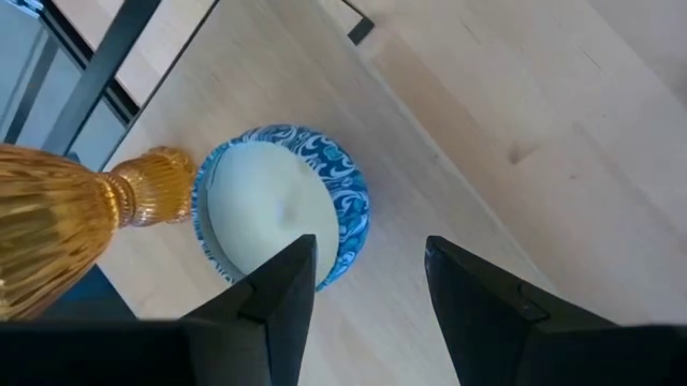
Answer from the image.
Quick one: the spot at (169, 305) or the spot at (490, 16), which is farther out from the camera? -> The spot at (490, 16)
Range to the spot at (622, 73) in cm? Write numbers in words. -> Twenty-two centimetres
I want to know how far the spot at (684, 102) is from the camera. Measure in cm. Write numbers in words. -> Twenty-one centimetres
